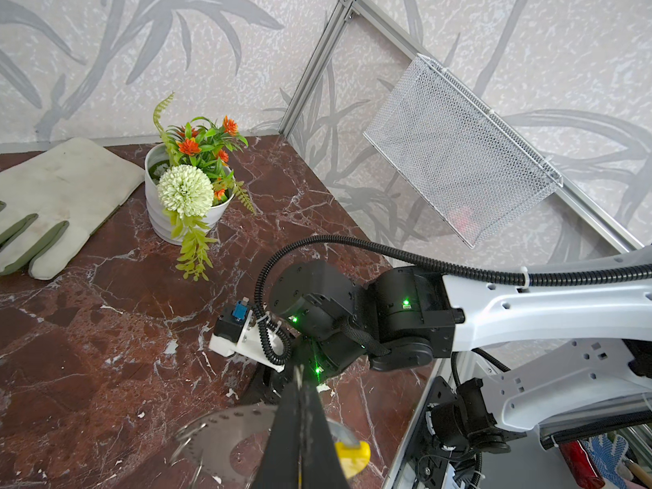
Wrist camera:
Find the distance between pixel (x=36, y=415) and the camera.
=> Roughly 25.7 centimetres
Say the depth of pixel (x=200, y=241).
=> Roughly 34.5 centimetres
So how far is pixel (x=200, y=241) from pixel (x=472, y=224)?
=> Roughly 56.7 centimetres
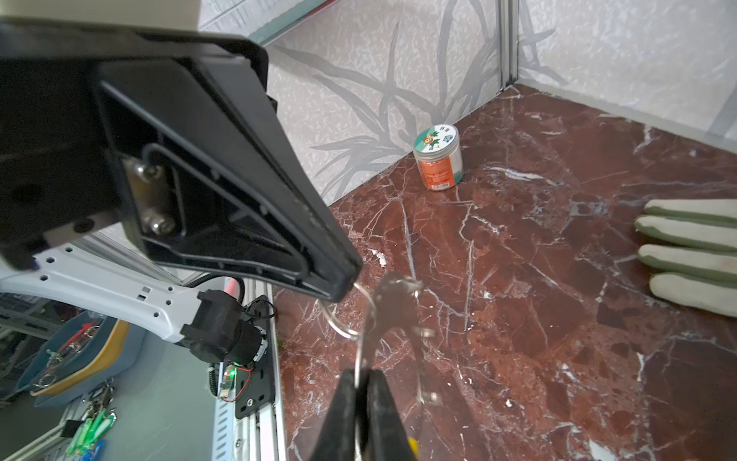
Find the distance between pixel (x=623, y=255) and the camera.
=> Roughly 32.6 centimetres
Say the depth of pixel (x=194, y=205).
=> Roughly 9.2 centimetres
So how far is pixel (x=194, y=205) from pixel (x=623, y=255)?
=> Roughly 45.7 centimetres
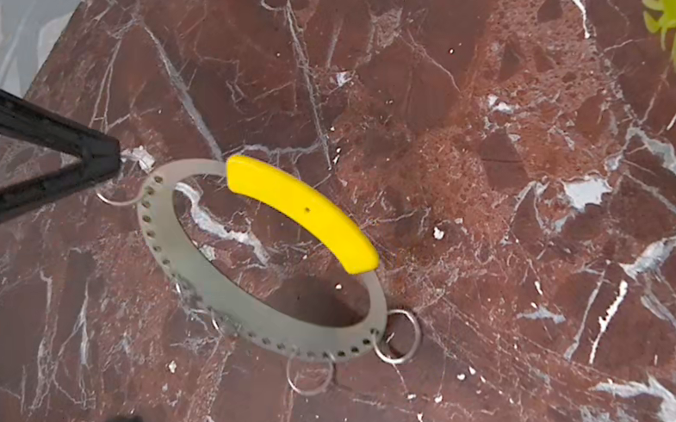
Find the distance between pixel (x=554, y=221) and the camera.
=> Roughly 27.0 centimetres
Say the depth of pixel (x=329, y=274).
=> Roughly 34.1 centimetres
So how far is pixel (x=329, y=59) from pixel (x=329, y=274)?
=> Roughly 13.4 centimetres
